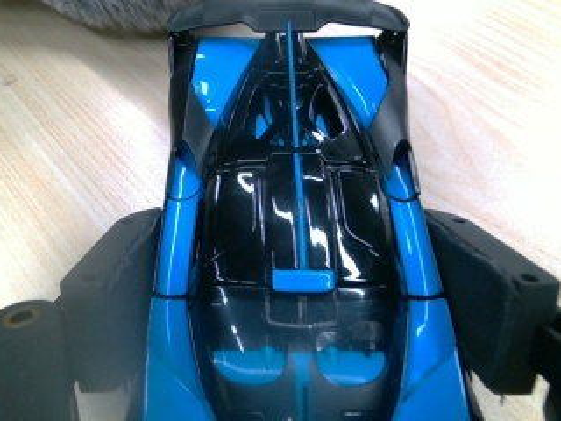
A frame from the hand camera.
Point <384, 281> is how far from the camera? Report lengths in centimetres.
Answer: 7.4 centimetres
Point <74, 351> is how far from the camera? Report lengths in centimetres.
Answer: 5.8 centimetres
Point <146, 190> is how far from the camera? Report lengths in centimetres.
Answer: 11.7 centimetres
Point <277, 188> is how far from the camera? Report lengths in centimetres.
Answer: 7.7 centimetres
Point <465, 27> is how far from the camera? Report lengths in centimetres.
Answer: 16.2 centimetres
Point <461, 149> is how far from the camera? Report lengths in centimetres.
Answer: 13.1 centimetres
